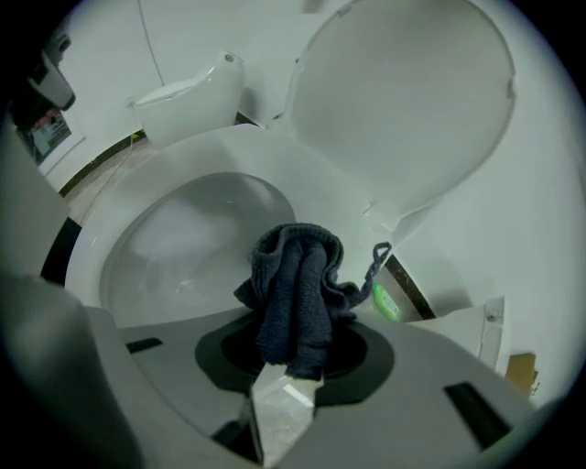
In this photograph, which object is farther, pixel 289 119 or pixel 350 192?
pixel 289 119

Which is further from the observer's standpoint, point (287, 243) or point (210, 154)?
point (210, 154)

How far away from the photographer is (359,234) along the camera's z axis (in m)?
0.169

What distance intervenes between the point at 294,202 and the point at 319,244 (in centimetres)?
11.7

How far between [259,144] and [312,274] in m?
0.233

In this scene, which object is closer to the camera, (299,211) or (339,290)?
(339,290)

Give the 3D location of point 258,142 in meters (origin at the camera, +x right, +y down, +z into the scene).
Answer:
(-0.063, -0.163, 0.210)

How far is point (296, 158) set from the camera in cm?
20.9

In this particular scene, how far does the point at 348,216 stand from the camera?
180 millimetres

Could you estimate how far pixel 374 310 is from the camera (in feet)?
1.815

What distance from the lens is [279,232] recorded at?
96mm

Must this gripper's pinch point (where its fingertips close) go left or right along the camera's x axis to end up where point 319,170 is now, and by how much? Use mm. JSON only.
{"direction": "right", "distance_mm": 45}

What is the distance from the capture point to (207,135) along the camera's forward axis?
0.190 meters

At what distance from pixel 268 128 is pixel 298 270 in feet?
0.906

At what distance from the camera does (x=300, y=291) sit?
77mm

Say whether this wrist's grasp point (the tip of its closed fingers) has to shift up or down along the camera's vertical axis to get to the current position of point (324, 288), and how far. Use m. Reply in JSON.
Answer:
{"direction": "up", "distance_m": 0.020}

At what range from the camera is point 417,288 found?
1.826 ft

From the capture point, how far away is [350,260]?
152 millimetres

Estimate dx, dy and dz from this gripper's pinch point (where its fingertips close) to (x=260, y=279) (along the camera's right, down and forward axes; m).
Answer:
(-0.014, -0.027, -0.027)

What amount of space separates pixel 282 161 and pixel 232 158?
0.286 ft

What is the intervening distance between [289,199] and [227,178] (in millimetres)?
114

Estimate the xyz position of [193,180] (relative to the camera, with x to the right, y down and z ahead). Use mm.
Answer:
(-167, -90, 188)

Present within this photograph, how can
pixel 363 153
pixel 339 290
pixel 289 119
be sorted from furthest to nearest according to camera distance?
pixel 289 119 → pixel 363 153 → pixel 339 290

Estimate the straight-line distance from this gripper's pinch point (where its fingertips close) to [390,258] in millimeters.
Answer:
726

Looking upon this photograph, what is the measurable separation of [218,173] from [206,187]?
3.0 centimetres

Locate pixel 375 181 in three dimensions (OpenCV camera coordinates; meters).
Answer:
(0.129, -0.087, 0.195)

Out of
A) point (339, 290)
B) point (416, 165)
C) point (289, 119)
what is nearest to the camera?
point (339, 290)
